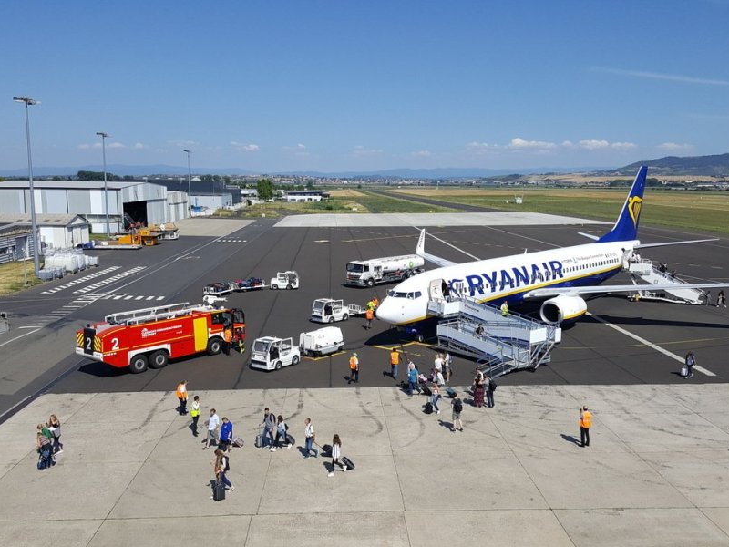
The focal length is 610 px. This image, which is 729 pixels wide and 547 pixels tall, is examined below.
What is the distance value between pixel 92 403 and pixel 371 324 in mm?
21054

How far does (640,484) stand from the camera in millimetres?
21092

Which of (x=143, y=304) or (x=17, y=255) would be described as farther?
(x=17, y=255)

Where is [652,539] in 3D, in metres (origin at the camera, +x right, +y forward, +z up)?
(8.43, 17.73, -7.77)

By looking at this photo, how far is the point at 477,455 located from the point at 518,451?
1.70 metres

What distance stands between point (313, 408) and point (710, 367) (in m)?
23.0

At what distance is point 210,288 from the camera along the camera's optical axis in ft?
184

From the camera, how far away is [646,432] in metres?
25.6

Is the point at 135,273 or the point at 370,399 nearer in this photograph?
the point at 370,399

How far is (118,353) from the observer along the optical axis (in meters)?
32.7

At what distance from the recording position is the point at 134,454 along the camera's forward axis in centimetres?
2347

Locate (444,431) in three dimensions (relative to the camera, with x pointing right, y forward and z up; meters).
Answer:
(3.37, 25.65, -6.69)

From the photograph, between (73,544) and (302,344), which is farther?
(302,344)

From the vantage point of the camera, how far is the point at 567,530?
18249 mm

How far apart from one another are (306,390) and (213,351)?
30.7 ft

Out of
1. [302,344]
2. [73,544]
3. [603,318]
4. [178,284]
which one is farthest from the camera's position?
[178,284]

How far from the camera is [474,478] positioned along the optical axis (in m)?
21.5

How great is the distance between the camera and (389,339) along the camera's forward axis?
40.7 metres

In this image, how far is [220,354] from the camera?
3769 centimetres

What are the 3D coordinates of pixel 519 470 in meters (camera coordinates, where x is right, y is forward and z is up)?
(5.66, 22.09, -7.19)

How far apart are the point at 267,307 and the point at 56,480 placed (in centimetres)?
3031

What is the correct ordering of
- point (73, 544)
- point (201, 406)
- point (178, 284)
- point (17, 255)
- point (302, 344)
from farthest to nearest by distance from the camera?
1. point (17, 255)
2. point (178, 284)
3. point (302, 344)
4. point (201, 406)
5. point (73, 544)

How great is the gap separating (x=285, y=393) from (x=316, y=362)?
565cm
